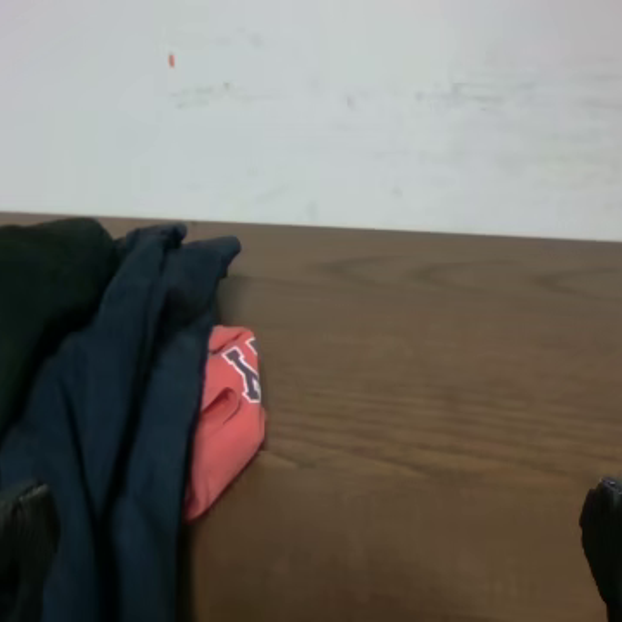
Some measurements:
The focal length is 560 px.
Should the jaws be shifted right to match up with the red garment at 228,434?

no

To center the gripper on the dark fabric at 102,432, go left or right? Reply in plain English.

Aligning the TCP with the dark fabric at 102,432 requires a shift to the left.

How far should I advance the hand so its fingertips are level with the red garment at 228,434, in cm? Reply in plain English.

The approach-axis offset between the TCP and the red garment at 228,434 is 17.5cm.

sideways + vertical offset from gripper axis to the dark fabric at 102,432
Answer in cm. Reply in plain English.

To line the gripper up with the dark fabric at 102,432 in its own frame, it should move 9.6cm left and 8.2cm down.

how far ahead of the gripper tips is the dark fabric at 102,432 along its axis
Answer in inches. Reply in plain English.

The dark fabric at 102,432 lies ahead of the gripper tips, along the gripper axis, by 4.9in.

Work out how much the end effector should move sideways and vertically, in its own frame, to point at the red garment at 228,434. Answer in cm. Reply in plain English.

To line the gripper up with the red garment at 228,434 in its own frame, it should move 5.2cm left and 12.3cm down.

